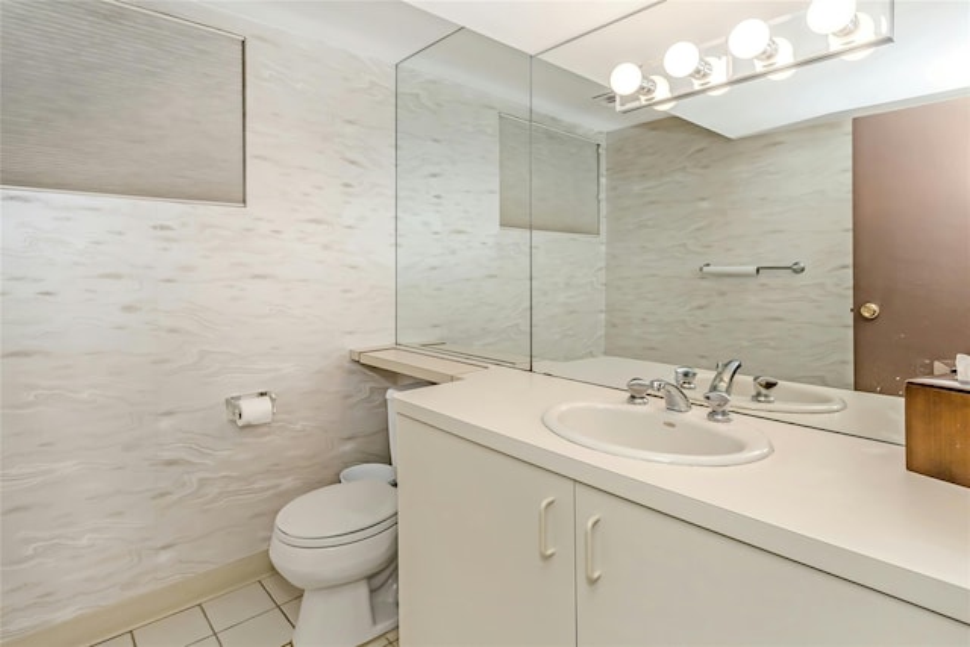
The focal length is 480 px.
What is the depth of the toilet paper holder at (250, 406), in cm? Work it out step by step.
Edge pixels: (225, 407), (275, 399)
Physical size ≈ 19.7 cm
Size in pixels = √((275 - 225)² + (407 - 399)²) = 51 px
Distance from the camera = focal length · physical size / size in pixels = 480 · 19.7 / 51 = 185.4 cm
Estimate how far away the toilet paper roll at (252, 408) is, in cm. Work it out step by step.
Edge pixels: (235, 410), (274, 410)
Physical size ≈ 14.8 cm
Size in pixels = 274 - 235 = 39 px
Distance from the camera = focal length · physical size / size in pixels = 480 · 14.8 / 39 = 182.2 cm
